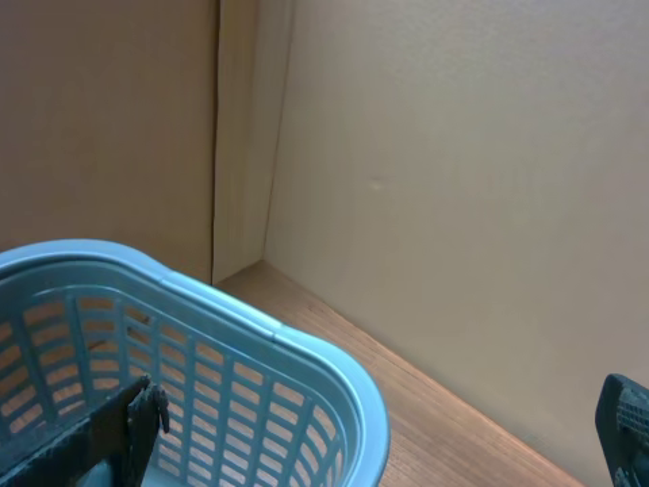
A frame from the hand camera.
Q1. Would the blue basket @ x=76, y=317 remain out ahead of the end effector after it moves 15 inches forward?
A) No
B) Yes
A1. A

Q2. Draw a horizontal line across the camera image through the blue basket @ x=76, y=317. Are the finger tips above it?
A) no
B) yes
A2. A

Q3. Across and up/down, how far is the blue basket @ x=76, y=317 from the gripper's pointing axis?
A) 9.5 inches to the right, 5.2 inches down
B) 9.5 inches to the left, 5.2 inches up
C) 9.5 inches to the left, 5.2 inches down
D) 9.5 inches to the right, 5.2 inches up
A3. C

